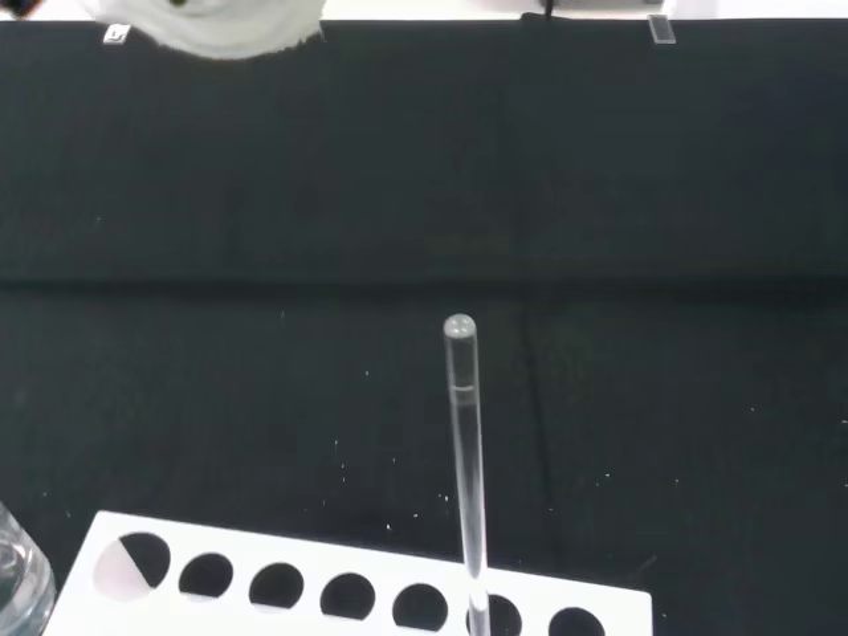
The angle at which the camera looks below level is 50°.
